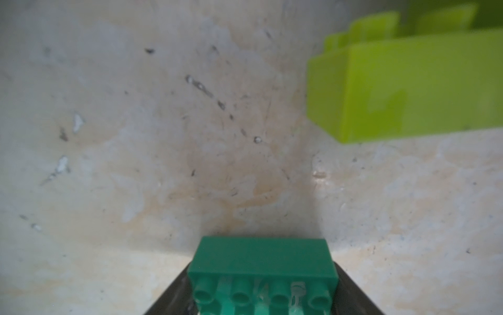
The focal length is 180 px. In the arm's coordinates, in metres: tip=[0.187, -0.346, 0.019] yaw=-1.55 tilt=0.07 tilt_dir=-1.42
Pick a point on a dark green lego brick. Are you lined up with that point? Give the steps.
Dark green lego brick: pixel (262, 256)
Where the gripper would land: (258, 266)
Error right in the picture ≈ 0.001 m
Error up in the picture ≈ 0.020 m
Picture right, in the arm's axes = (cos(yaw), sin(yaw)) = (cos(-1.55), sin(-1.55)) = (0.021, -1.000)
Picture up, in the arm's axes = (-sin(yaw), cos(yaw)) = (1.000, 0.021)
Move = error right * picture right + error up * picture up = 0.001 * (0.021, -1.000) + 0.020 * (1.000, 0.021) = (0.020, -0.001) m
Goal = tip + move = (0.187, -0.346) + (0.020, -0.001) = (0.207, -0.347) m
Distance to move = sqrt(0.020^2 + (-0.001)^2) = 0.02002 m
Lined up (within 0.02 m)? 0.02002 >= 0.02, so no
